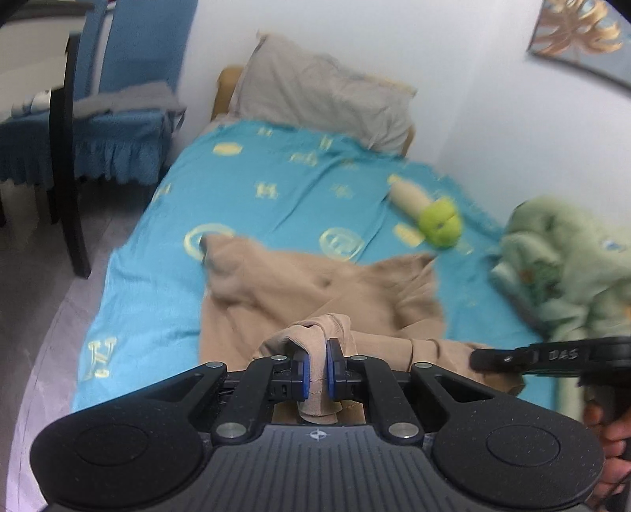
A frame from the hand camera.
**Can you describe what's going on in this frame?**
A black gripper is pinching a piece of tan fabric that lies on a bed with a turquoise cover. A grey pillow is at the head of the bed, with soft green items along the right side and a blue-covered chair on the left. Part of a person's hand shows at the right edge, by a black handle.

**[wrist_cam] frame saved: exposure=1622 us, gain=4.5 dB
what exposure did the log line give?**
1622 us

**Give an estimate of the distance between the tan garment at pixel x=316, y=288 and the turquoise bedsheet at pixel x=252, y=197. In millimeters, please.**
299 mm

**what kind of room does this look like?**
It looks like a bedroom.

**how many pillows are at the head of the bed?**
There is one pillow.

